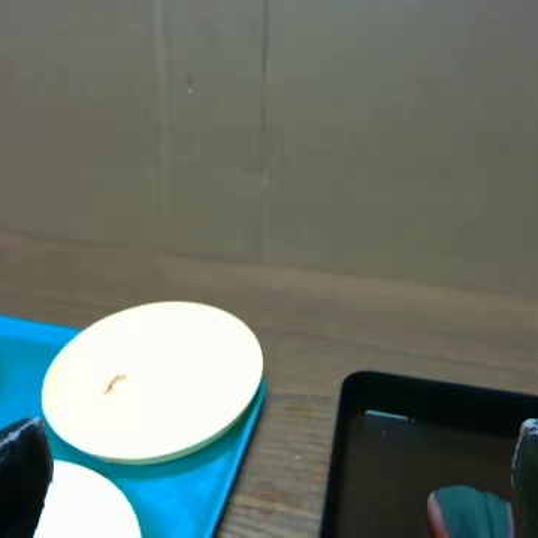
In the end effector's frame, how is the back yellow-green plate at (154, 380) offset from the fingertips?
left 11.5 cm, down 20.5 cm, forward 28.5 cm
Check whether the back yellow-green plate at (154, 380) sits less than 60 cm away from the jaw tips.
yes
